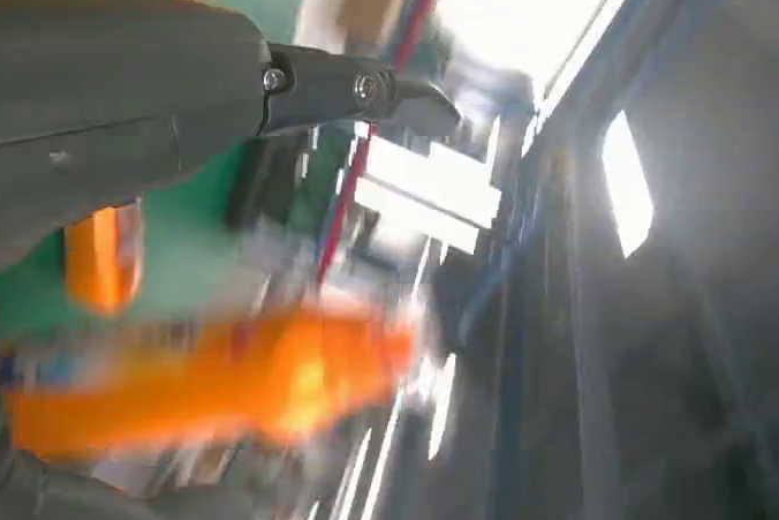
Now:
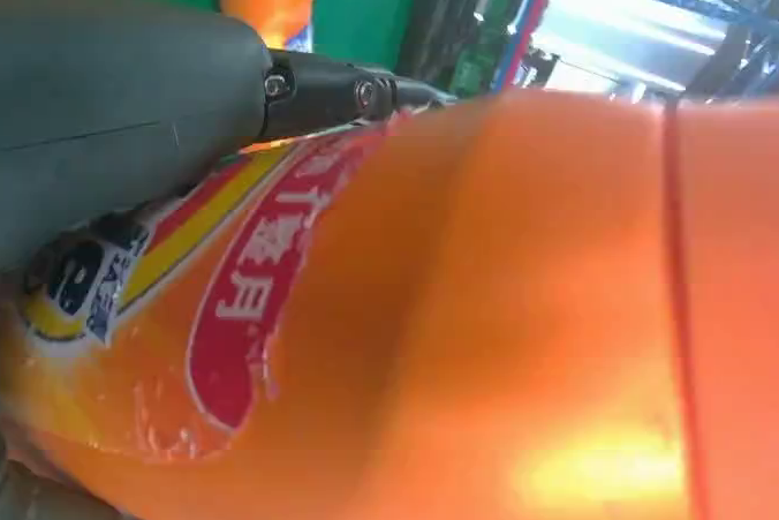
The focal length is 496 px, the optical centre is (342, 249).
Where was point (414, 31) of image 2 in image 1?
[243, 178]
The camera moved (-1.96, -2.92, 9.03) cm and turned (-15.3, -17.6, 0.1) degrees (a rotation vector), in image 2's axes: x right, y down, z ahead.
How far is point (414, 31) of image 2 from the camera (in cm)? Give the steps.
Match in image 1: (243, 178)
Lens distortion: small
Without the rotation = (243, 178) rotated by (15.3, 17.6, -0.1) degrees = (396, 35)
Disparity in x = 396 - 414 = -18 px
Pixels from centre = 396 - 342 = 54 px
Depth = (focal length * move right - pixels from centre * move ahead) / disparity = (496 * (-1.96) - 54 * 9.03) / (-18) = (-972.16 - 487.62) / (-18) = -1459.78 / (-18) = 81.1 cm
